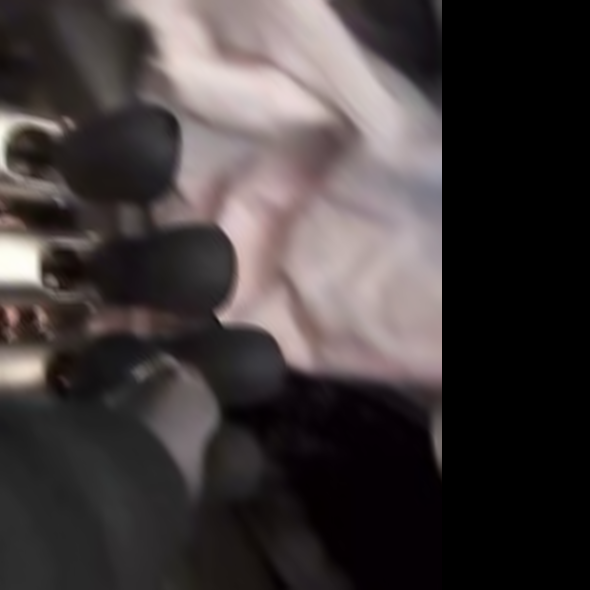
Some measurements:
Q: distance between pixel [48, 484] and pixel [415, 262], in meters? About 0.111 m
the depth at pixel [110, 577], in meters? About 0.064 m
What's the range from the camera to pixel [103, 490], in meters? About 0.069 m
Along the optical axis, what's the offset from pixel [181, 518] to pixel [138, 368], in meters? About 0.030 m
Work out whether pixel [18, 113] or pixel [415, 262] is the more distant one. Pixel [415, 262]
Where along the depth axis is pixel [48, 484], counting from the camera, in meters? About 0.063 m
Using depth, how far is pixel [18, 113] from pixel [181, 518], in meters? About 0.081 m
